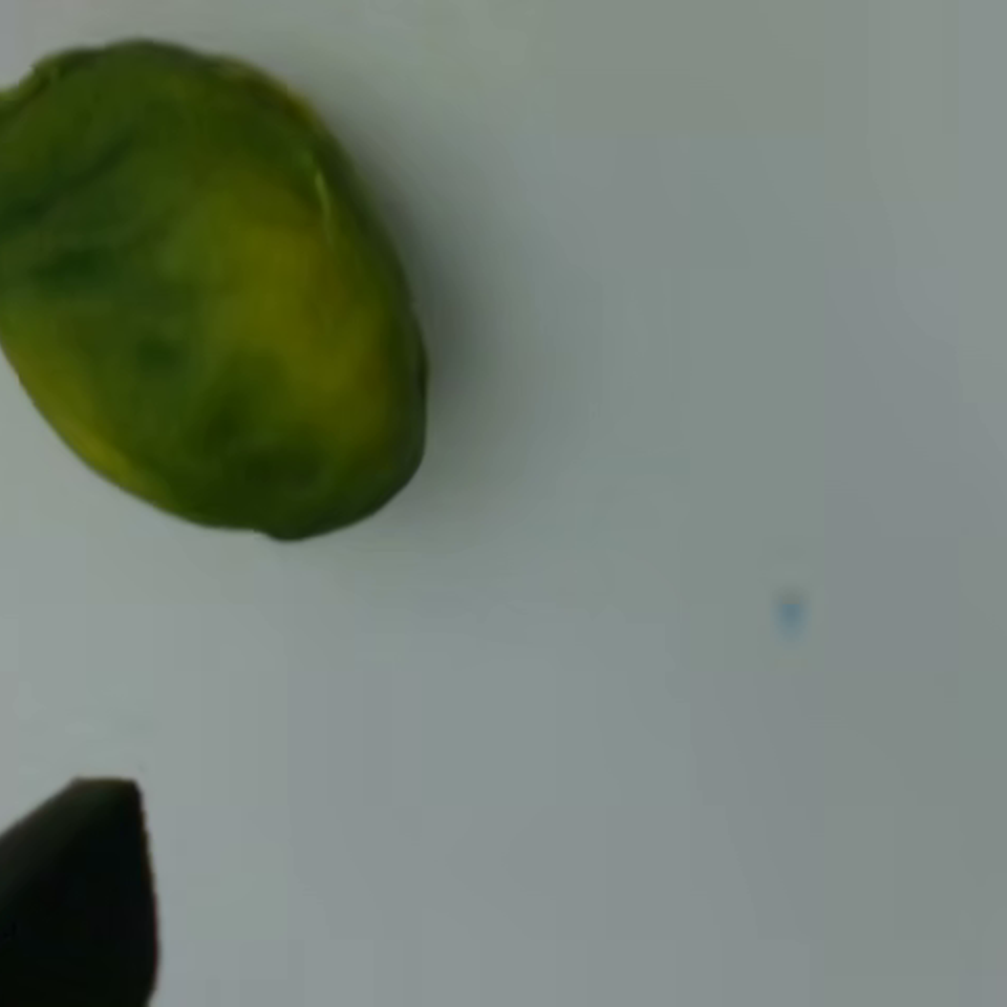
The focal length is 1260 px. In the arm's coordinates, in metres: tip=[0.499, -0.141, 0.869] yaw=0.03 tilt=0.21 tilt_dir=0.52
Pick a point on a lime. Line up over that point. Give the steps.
Lime: at (189, 294)
Where the gripper would land: (447, 474)
Offset right in the image ~ -0.040 m
Offset up in the image ~ 0.043 m
Image right, in the arm's axes = (cos(yaw), sin(yaw)) = (cos(0.03), sin(0.03)) = (1.000, 0.030)
Image up, in the arm's axes = (-sin(yaw), cos(yaw)) = (-0.030, 1.000)
Move = offset right * image right + offset up * image up = -0.040 * (1.000, 0.030) + 0.043 * (-0.030, 1.000) = (-0.041, 0.042) m
New position = tip + move = (0.499, -0.141) + (-0.041, 0.042) = (0.458, -0.099) m
Length of the move = sqrt((-0.041)**2 + 0.042**2) = 0.059 m
Lined up already (within 0.02 m)? 0.059 >= 0.02, so no
